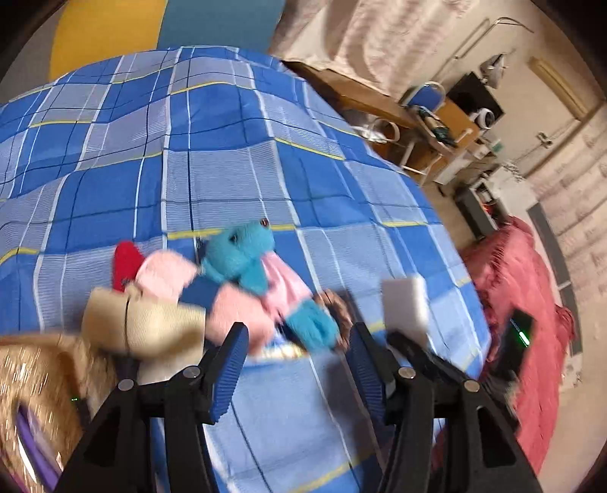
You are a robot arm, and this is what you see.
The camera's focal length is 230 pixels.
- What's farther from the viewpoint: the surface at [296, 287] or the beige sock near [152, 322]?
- It's the surface at [296, 287].
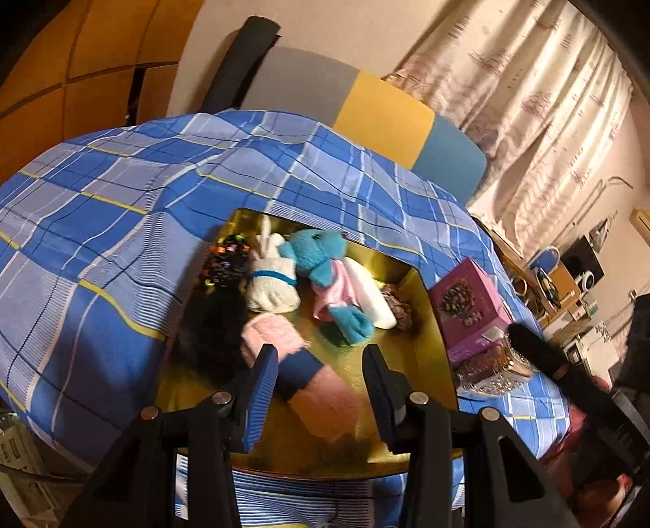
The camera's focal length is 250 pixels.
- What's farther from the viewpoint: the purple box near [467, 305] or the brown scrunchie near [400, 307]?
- It's the brown scrunchie.
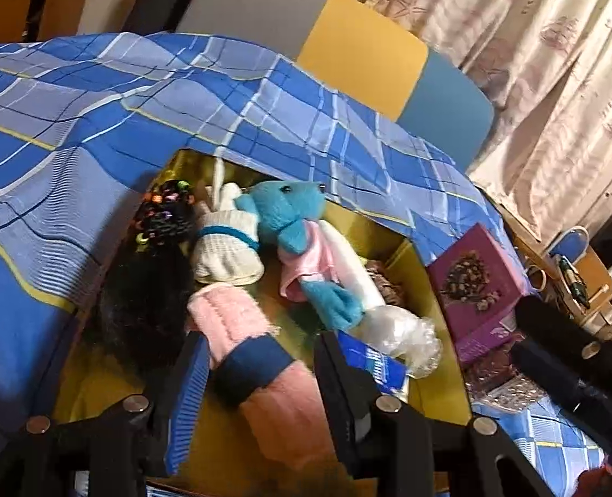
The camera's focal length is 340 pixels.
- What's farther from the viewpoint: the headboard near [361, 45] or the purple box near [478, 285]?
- It's the headboard.
